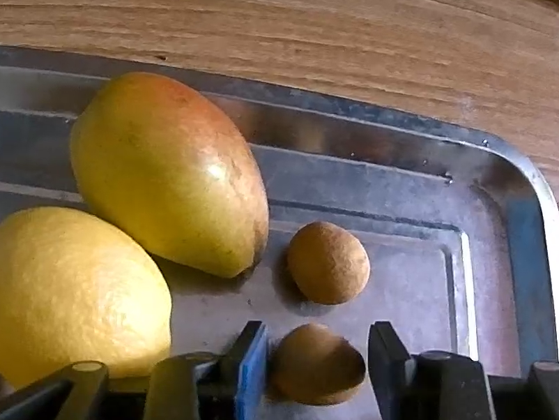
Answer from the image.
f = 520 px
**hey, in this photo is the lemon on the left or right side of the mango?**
left

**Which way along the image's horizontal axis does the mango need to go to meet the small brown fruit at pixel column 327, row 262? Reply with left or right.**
right

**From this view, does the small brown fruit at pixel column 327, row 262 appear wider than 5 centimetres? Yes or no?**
no

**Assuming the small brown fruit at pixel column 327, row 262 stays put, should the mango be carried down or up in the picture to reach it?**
down

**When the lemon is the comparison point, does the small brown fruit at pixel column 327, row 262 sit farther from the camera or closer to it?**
farther

